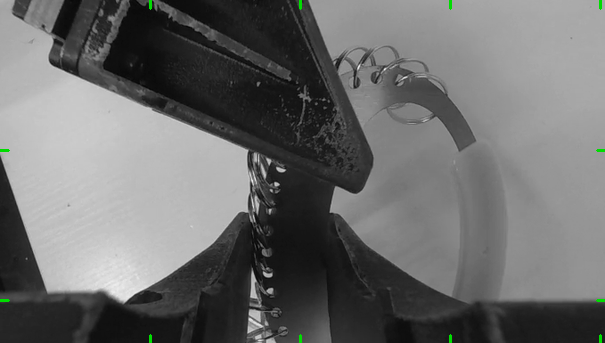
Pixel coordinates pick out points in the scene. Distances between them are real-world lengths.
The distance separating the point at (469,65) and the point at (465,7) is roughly 5.3 cm.
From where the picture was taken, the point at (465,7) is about 30.2 cm away.
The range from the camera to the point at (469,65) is 28.5 cm.
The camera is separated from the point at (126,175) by 26.1 cm.
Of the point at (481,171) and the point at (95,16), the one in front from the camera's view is the point at (95,16).
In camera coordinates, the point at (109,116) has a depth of 27.6 cm.
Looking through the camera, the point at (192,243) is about 24.5 cm away.
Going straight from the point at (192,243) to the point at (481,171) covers 17.8 cm.
